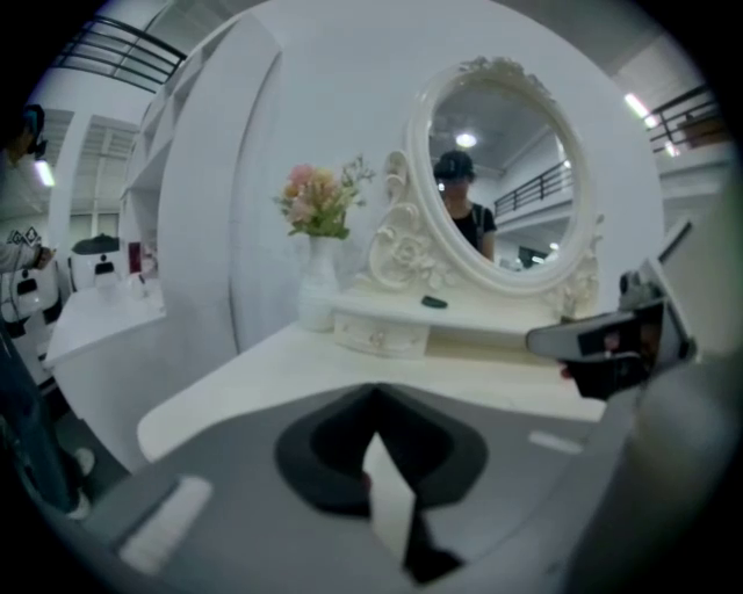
The depth at the drawer at column 377, row 338 is 28.9 centimeters.
The physical length of the drawer at column 377, row 338 comes to roughly 16.9 centimeters.
